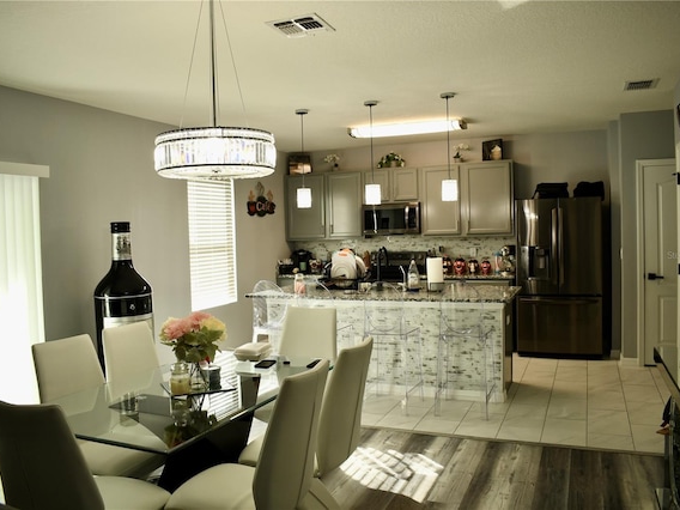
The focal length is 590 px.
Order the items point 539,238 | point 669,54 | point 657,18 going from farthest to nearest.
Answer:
1. point 539,238
2. point 669,54
3. point 657,18

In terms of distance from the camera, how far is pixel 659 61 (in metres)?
4.17

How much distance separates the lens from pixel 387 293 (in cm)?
537

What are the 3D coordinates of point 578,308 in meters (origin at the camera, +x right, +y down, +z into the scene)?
(2.63, 0.59, 6.60)

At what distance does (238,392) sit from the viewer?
2.94 metres

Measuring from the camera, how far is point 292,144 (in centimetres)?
760

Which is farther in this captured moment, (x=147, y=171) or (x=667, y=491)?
(x=147, y=171)

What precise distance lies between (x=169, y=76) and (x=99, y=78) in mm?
487

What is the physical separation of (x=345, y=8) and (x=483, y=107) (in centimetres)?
291

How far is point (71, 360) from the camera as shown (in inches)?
129

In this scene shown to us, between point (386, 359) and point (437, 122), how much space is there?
8.19 ft

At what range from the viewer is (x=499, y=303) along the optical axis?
5.01 m

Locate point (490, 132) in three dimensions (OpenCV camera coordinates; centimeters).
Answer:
(179, -146, 712)

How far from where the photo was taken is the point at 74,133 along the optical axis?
4812 millimetres

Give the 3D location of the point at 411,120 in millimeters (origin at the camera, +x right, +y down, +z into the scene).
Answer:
(744, -1409, 6225)

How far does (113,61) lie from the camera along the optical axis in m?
3.73

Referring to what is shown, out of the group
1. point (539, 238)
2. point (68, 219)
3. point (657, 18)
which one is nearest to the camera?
point (657, 18)

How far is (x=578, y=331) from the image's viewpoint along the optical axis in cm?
663

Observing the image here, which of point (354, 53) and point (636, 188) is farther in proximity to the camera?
point (636, 188)

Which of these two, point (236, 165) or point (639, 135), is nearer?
point (236, 165)

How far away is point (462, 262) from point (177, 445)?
575 centimetres

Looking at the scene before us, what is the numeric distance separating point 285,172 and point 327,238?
1.10m

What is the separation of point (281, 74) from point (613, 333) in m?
4.81
